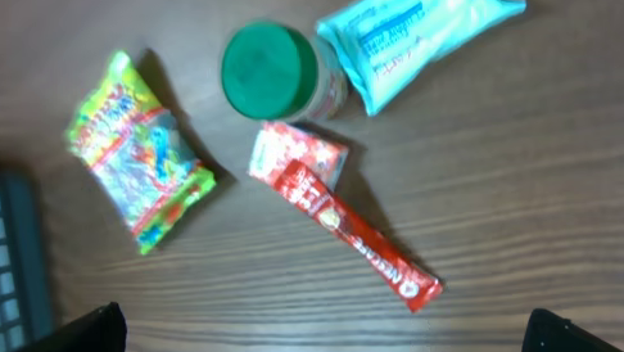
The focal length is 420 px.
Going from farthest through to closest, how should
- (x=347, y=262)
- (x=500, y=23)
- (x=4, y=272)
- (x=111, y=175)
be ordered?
(x=4, y=272), (x=111, y=175), (x=347, y=262), (x=500, y=23)

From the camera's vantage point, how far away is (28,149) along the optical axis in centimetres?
56.7

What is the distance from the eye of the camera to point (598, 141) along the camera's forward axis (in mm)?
260

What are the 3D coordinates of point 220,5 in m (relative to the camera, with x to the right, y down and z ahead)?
(-0.085, -0.159, 0.389)

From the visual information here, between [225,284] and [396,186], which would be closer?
[396,186]

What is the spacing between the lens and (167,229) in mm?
430

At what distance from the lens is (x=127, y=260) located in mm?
496

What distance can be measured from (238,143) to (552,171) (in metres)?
0.264

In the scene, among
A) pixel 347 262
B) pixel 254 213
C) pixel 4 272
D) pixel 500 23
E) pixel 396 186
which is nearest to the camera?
pixel 500 23

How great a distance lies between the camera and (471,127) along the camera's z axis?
11.65 inches

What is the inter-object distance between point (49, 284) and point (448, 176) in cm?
56.0

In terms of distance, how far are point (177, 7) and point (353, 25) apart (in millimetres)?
210

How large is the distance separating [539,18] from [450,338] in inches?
9.47

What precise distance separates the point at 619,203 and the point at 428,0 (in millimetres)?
180

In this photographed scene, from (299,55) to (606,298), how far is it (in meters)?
0.257

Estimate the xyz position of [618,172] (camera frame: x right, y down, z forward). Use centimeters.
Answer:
(19.5, -0.2, 25.7)

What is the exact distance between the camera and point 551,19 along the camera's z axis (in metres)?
0.264

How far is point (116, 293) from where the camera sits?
1.688 ft

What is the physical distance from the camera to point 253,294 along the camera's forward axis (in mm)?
411

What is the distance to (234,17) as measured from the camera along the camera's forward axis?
15.09 inches

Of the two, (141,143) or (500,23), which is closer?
(500,23)

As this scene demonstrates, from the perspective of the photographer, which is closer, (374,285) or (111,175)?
(374,285)

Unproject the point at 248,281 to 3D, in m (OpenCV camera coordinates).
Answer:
(-0.062, 0.104, 0.412)
